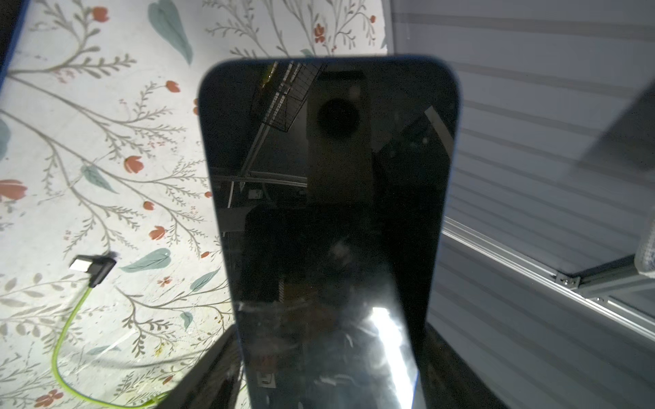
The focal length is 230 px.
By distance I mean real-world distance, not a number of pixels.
Euclidean the point at (580, 90)–the point at (561, 87)	0.018 meters
dist the point at (194, 158) to the point at (452, 232)	0.708 meters
more distant of the point at (452, 232) / the point at (139, 342)	the point at (452, 232)
the point at (482, 242) camera distance	0.643 meters
measured distance the point at (74, 378) to the point at (139, 342)	0.041 meters
the point at (74, 378) depth from viewpoint	0.178 meters
the point at (561, 87) depth value	0.273 meters
